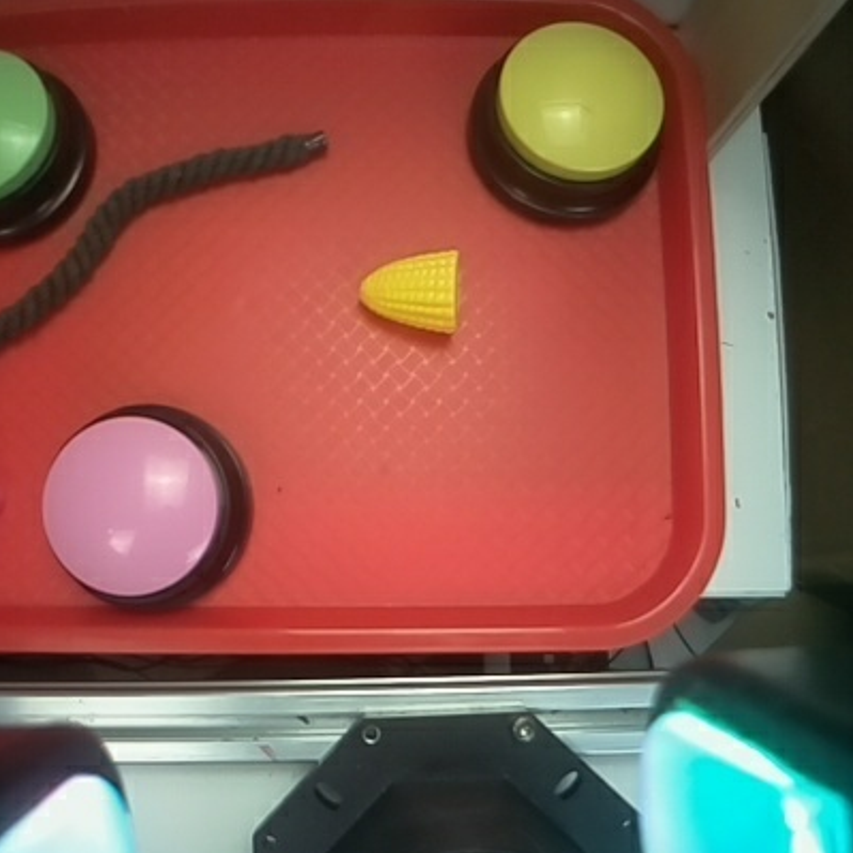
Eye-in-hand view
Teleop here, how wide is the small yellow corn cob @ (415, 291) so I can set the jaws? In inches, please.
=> 1.1in, roughly.
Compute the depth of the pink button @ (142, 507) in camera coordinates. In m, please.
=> Its depth is about 0.268m.
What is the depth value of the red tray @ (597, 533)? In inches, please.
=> Around 12.1in.
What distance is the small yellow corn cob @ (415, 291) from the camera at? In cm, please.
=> 28.8cm.
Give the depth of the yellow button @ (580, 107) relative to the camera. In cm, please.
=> Somewhere near 28.3cm.
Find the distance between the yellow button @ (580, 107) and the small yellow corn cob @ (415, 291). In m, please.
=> I'd say 0.103m.
